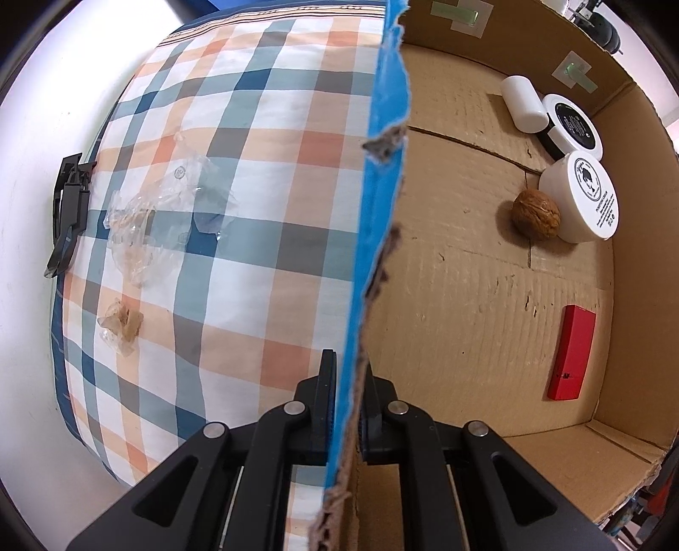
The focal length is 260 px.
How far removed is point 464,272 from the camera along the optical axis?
167mm

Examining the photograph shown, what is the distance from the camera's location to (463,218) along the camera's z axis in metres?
0.169

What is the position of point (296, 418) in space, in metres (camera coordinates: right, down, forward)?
(-0.013, 0.038, 0.069)

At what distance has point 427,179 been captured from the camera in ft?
0.558

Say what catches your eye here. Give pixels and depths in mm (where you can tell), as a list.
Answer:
- black-lidded jar (573,127)
- white cylinder (523,103)
- white jar (584,197)
- black clip (68,208)
- small wrapper (119,324): 151 mm
- red flat case (571,352)

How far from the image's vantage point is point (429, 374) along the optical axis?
163mm

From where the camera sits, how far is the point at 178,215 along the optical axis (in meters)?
0.161

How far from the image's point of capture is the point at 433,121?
17.2 centimetres

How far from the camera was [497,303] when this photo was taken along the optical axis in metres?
0.165

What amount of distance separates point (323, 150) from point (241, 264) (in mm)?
96

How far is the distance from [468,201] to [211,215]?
0.186 meters

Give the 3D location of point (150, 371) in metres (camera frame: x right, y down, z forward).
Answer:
(-0.149, 0.066, 0.157)

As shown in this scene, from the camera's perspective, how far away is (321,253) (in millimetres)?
160

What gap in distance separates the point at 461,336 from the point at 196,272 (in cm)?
18.8
